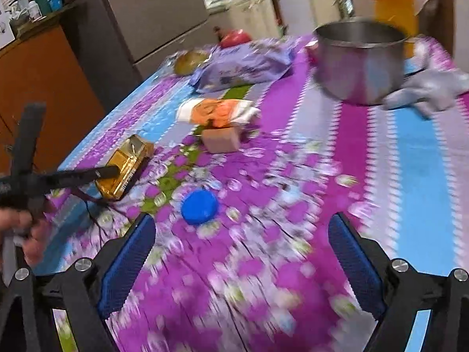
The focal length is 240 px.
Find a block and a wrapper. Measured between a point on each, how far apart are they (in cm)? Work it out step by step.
Block: at (221, 139), depth ≈ 28.7 cm
Wrapper: at (218, 112), depth ≈ 28.8 cm
Difference across the image ≈ 3.2 cm
Depth difference = 28.8 - 28.7 = 0.1 cm
Distance = √(difference across the image² + depth difference²) = √(3.2² + 0.1²) = 3.2 cm
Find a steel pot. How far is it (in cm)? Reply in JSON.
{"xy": [360, 63], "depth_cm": 25.9}
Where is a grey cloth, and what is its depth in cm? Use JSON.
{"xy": [431, 86], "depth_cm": 22.7}
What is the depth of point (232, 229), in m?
0.214
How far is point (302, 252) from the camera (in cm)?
17.8
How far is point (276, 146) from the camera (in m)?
0.283
